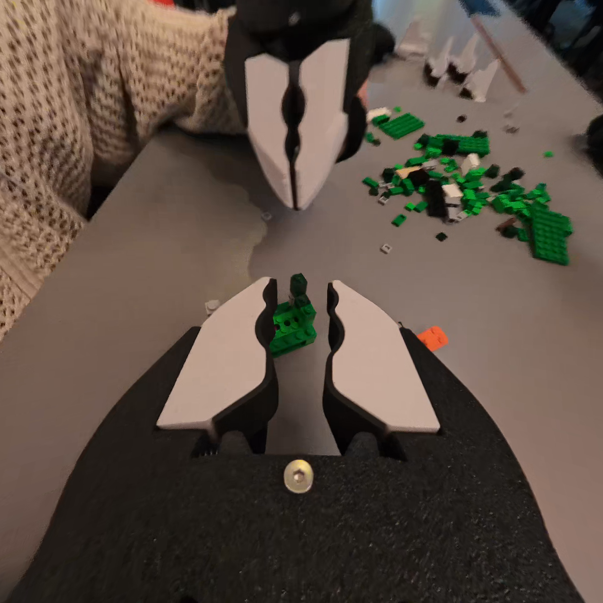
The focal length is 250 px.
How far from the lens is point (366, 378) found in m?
0.074

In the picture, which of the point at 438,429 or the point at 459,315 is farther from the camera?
the point at 459,315

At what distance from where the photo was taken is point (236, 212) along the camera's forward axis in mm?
246

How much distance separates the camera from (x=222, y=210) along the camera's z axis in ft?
0.805

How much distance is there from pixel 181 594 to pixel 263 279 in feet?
0.328

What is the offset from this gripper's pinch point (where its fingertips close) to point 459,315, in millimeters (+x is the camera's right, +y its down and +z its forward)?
(133, 22, 71)

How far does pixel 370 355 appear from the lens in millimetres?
82

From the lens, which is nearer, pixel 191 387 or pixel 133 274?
pixel 191 387

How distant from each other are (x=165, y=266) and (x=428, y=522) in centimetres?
22.4

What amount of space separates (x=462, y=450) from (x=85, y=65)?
0.436 m

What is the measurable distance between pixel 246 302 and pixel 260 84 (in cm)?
13.8

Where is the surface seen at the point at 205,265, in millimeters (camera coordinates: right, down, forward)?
(-81, -30, 214)

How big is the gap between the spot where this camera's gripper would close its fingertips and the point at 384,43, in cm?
62.0

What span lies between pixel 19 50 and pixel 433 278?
393 millimetres

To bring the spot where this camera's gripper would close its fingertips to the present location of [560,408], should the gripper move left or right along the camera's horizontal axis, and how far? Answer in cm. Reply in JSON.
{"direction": "right", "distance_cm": 18.9}

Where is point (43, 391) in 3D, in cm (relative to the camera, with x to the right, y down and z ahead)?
(-16.2, 5.6, 15.8)

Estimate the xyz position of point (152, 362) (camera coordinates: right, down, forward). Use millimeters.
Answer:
(-102, 42, 173)

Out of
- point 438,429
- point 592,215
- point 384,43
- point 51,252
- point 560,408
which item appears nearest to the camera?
point 438,429

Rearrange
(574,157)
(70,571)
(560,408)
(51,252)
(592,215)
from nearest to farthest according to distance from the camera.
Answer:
(70,571) < (560,408) < (51,252) < (592,215) < (574,157)

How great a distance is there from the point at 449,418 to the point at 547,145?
50.6 cm

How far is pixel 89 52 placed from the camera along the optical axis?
25.7cm

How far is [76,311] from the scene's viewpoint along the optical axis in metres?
0.184

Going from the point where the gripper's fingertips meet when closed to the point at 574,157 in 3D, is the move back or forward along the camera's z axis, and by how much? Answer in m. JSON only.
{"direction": "forward", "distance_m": 0.211}

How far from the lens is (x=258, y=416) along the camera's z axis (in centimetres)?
7.1

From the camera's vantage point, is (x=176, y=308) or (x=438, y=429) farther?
(x=176, y=308)

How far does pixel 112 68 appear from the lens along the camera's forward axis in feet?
0.893

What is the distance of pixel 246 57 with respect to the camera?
0.503 ft
